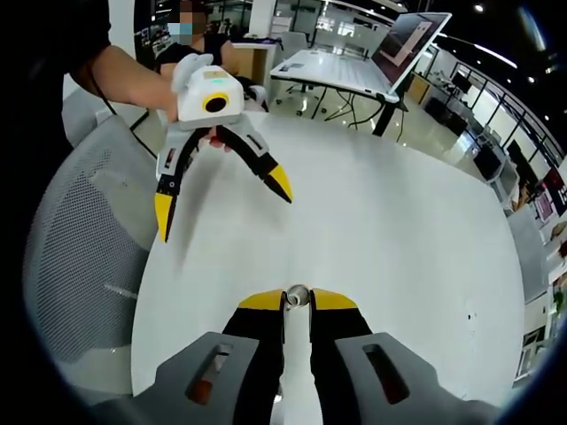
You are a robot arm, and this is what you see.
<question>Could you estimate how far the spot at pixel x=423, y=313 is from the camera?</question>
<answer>0.211 m</answer>
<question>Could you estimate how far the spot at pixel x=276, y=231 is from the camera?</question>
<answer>0.263 m</answer>
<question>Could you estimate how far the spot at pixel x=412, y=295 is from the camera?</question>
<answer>0.229 m</answer>
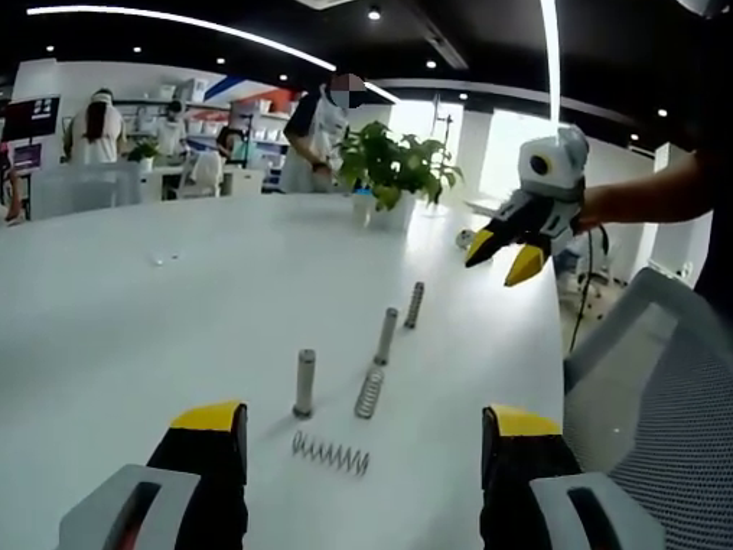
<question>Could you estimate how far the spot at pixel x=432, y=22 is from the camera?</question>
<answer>2.616 m</answer>
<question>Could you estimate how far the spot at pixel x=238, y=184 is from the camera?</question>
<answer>2.827 m</answer>
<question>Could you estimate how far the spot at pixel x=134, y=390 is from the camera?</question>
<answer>0.182 m</answer>
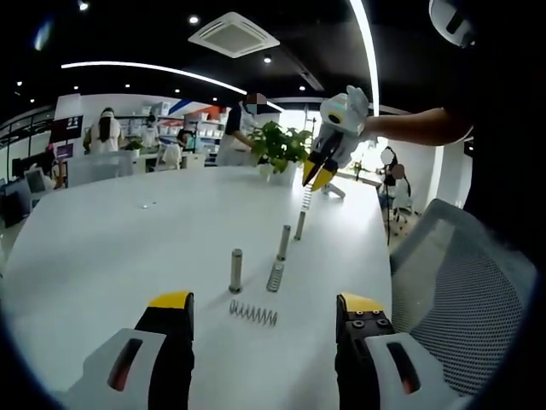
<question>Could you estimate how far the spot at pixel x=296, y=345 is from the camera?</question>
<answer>0.140 m</answer>
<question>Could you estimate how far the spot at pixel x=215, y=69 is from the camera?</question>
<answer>3.166 m</answer>
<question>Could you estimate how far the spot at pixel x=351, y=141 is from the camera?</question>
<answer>0.280 m</answer>
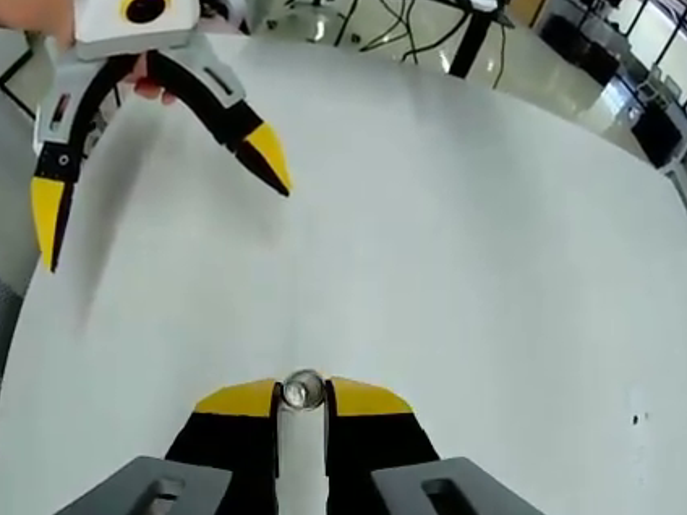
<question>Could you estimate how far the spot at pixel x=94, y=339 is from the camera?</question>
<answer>0.177 m</answer>
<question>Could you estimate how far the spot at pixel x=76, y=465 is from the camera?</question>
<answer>0.134 m</answer>
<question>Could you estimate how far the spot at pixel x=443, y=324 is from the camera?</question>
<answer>0.246 m</answer>
